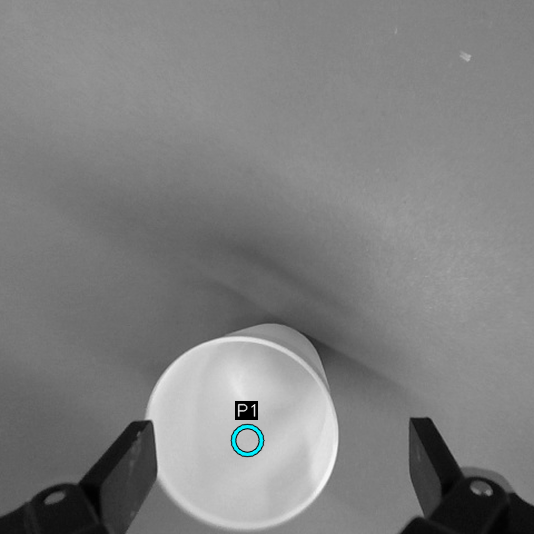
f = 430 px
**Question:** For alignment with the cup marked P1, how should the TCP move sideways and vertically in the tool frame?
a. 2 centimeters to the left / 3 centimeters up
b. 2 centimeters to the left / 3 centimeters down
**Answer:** b.

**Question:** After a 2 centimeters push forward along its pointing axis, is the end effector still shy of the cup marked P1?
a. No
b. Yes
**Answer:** b.

